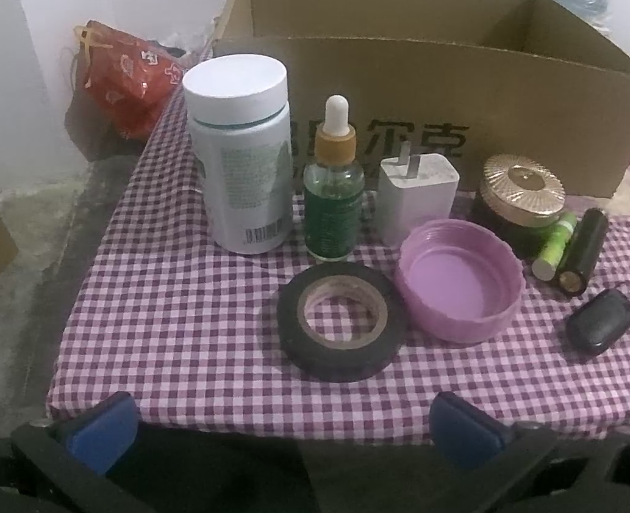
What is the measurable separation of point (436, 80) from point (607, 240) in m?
0.210

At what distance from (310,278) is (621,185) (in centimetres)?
32.1

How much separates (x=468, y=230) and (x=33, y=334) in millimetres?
797

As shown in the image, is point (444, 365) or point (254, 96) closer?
point (254, 96)

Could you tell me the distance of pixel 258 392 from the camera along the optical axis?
255 mm

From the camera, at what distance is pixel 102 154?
44.84 inches

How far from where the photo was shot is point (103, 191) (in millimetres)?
1041

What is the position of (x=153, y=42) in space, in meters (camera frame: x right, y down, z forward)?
(-0.509, -0.704, 1.287)

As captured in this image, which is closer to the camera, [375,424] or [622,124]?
[375,424]

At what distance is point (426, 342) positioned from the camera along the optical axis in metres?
0.277

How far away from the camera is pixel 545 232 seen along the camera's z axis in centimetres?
29.5

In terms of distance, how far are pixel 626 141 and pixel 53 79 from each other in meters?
1.079

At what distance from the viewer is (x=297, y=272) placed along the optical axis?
12.17 inches

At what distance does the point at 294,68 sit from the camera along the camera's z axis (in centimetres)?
26.1

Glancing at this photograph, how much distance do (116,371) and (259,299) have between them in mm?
105

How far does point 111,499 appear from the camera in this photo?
62 mm

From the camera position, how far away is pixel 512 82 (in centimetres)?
25.7

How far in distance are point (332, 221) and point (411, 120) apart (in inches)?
3.37

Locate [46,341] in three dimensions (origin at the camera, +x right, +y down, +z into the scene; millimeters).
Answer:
(-503, 153, 731)

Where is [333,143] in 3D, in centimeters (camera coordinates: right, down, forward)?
(1.1, -6.4, 25.2)

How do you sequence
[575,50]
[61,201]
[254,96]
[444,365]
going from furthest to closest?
[61,201] > [575,50] > [444,365] > [254,96]

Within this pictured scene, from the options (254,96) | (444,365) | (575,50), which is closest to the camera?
(254,96)

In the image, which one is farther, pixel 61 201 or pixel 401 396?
pixel 61 201
